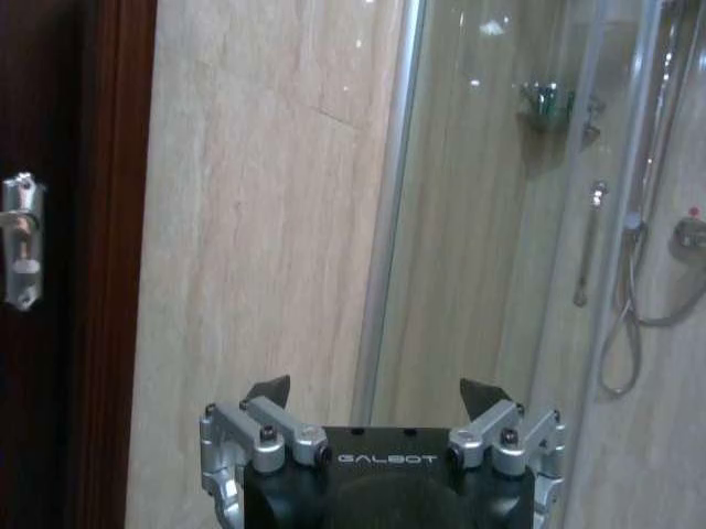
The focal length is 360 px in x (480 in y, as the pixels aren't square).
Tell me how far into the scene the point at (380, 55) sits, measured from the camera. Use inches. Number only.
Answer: 31.4
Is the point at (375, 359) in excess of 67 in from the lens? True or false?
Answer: false
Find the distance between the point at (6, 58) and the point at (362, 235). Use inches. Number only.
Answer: 24.1
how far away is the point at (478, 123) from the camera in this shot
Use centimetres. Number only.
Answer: 74.2
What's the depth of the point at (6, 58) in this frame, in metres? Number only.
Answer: 0.475
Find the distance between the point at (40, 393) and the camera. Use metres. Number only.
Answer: 0.544
